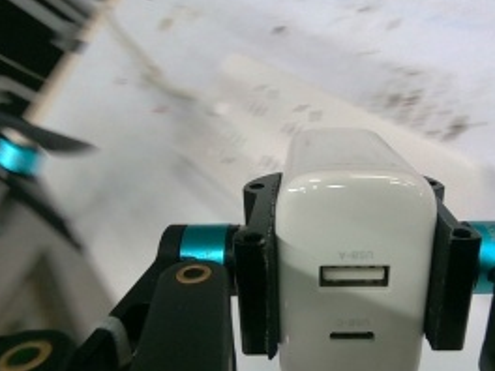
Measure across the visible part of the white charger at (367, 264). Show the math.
Physical size ≈ 3.2 cm
Edge pixels: (280, 264), (430, 264)
Apparent size = 430 − 280 = 150 px
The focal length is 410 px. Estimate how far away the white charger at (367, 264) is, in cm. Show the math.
Depth = focal length × physical size ÷ apparent size = 410 × 3.2 ÷ 150 = 8.7 cm
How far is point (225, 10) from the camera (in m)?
0.383
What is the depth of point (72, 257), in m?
1.514
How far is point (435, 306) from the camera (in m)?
0.087
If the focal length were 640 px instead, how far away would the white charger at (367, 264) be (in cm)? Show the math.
Depth = focal length × physical size ÷ apparent size = 640 × 3.2 ÷ 150 = 13.7 cm
